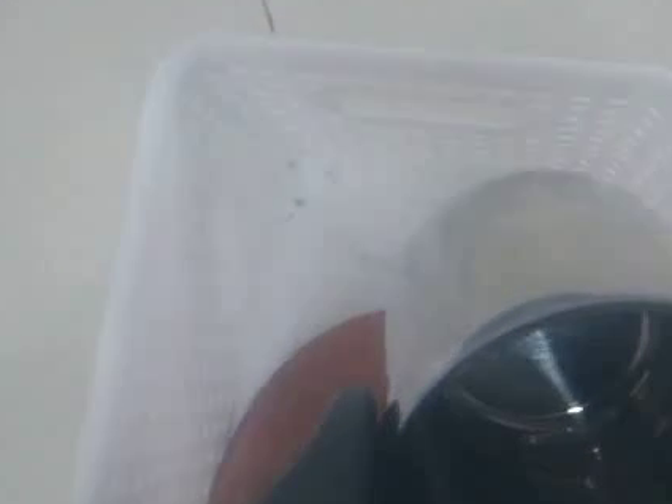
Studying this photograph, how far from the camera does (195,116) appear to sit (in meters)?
0.284

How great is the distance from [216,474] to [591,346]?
0.175 m

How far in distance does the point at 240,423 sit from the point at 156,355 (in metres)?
0.042

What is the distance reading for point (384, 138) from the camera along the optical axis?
297mm

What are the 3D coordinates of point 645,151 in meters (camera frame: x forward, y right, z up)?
(0.279, 0.113, 0.037)

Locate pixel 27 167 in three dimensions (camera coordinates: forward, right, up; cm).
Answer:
(33.3, -12.5, 3.5)

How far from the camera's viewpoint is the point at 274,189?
312 mm

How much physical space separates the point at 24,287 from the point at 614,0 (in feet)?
0.839

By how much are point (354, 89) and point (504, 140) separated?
0.194 ft

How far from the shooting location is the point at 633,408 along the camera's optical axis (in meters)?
0.157

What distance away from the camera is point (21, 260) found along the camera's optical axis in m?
0.328

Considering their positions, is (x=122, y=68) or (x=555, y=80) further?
(x=122, y=68)

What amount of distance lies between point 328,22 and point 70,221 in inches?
5.13

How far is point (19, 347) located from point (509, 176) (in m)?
0.204

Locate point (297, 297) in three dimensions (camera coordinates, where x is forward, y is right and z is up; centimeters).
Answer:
(30.4, -1.5, -1.8)

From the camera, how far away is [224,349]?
305 millimetres

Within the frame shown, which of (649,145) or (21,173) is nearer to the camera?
(649,145)

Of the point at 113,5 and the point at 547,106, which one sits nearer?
the point at 547,106

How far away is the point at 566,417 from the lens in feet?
0.532

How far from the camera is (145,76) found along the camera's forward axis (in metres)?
0.323

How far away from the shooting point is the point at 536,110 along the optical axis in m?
0.284
